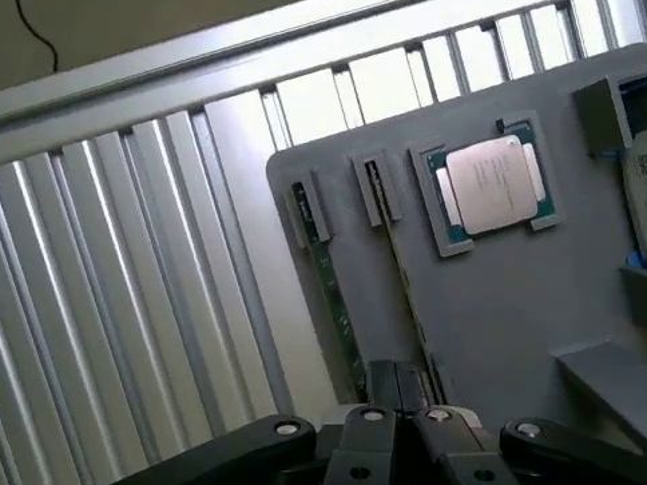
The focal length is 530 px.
How far away does point x=96, y=428 sit from the point where this was shot?
Options: 304 millimetres | 838 millimetres | 426 millimetres | 598 millimetres
Answer:
304 millimetres
what is distance of point x=235, y=80 to the camera
Options: 576 millimetres | 280 millimetres
Answer:
280 millimetres
What's the z-distance of point x=416, y=333 from the camera?
Options: 275 millimetres | 116 millimetres | 178 millimetres
Answer:
275 millimetres
Depth of point x=515, y=356 from the viewer?
Options: 720 millimetres | 273 millimetres | 168 millimetres | 444 millimetres
Answer:
273 millimetres
Looking at this photo, what's the depth of point x=550, y=263?
Options: 175 millimetres | 626 millimetres | 268 millimetres | 409 millimetres
Answer:
268 millimetres
Looking at this photo, what's the depth of point x=64, y=191?
Options: 639 millimetres | 62 millimetres | 295 millimetres | 136 millimetres
Answer:
295 millimetres
distance from camera to point x=457, y=44?
Options: 269 millimetres | 1181 millimetres | 721 millimetres | 441 millimetres
Answer:
269 millimetres
Measure how far point x=550, y=263 and point x=457, y=44 are from each other.
Options: 125 millimetres | 61 millimetres
Answer:
125 millimetres
